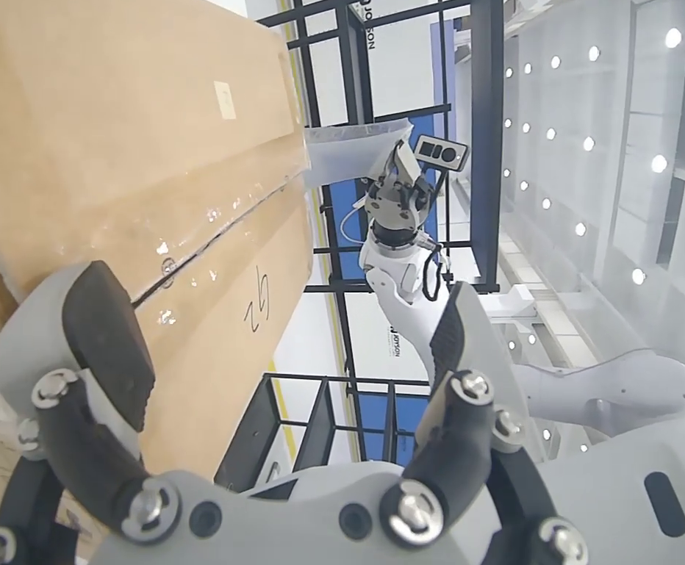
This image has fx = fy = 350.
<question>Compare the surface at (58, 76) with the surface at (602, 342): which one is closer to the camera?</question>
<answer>the surface at (58, 76)</answer>
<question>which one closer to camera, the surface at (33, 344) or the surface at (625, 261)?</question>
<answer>the surface at (33, 344)</answer>
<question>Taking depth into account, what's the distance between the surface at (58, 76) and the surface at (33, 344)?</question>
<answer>about 0.09 meters</answer>
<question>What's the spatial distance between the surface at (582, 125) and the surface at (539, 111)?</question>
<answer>about 0.58 meters</answer>
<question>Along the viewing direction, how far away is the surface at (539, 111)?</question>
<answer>about 5.16 meters</answer>
